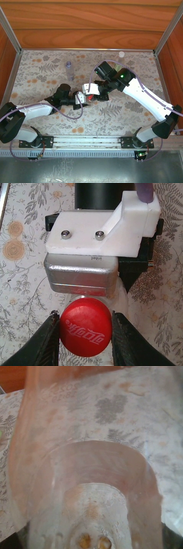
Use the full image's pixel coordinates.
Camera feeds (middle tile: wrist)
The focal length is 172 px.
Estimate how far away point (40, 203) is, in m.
0.333
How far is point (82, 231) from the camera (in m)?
0.101
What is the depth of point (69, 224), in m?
0.108
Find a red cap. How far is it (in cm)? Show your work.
Location: (85, 331)
Edges: (85, 297), (85, 357)
Apparent size = 357 - 297 = 60 px
True size ≈ 3.3 cm
Depth = focal length · true size / apparent size = 172 · 3.3 / 60 = 9.5 cm
